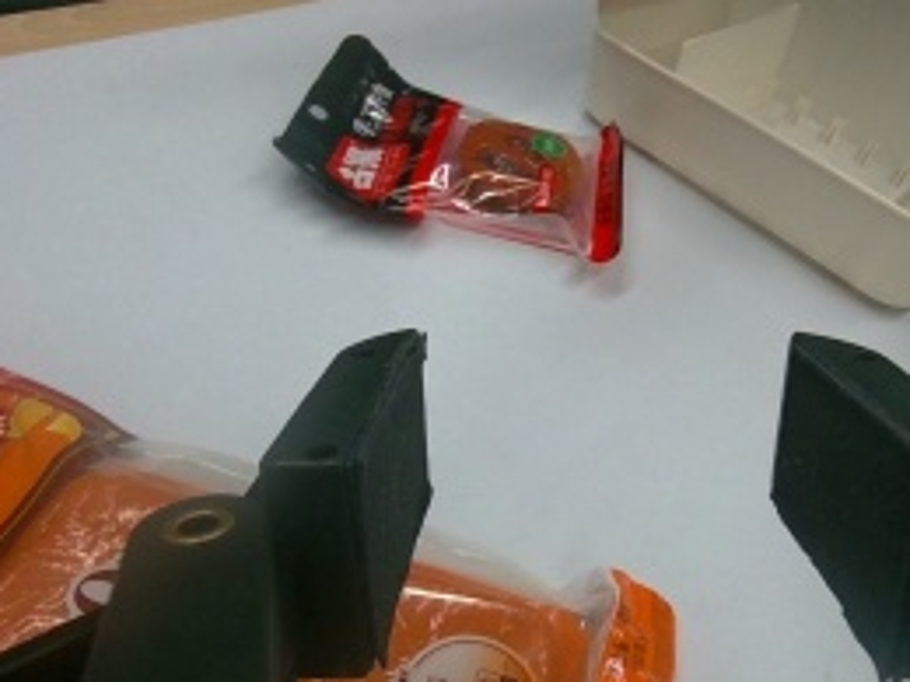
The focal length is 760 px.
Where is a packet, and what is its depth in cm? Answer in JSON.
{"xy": [411, 152], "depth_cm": 34.3}
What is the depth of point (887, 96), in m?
0.432
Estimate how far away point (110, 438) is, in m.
0.225
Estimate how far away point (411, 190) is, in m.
0.325
